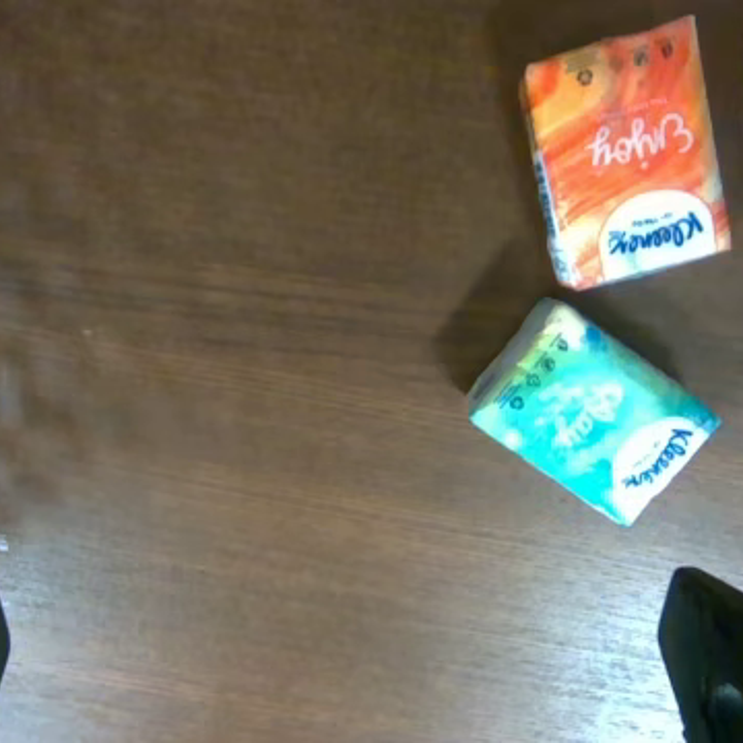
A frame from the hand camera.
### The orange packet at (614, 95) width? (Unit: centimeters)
5.4cm or so.

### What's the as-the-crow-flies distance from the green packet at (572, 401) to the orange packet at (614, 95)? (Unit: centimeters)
10.1cm

